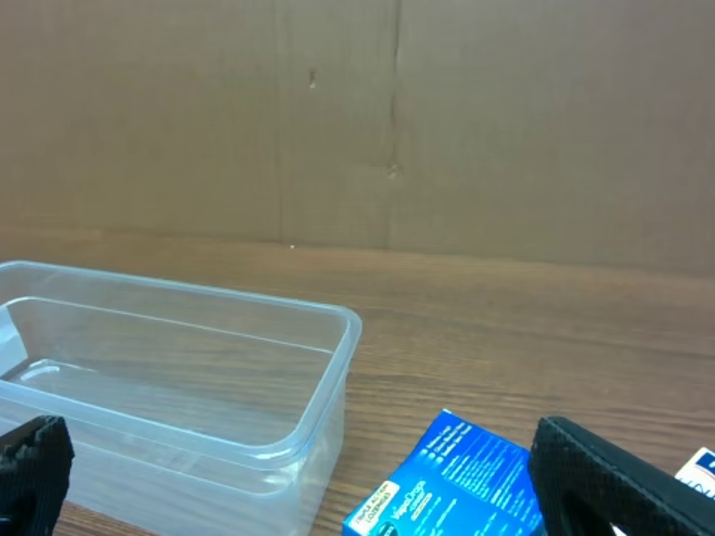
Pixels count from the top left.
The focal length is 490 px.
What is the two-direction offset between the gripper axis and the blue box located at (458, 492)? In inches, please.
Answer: 3.5 in right, then 5.9 in down
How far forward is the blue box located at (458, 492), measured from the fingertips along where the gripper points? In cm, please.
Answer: approximately 11.5 cm
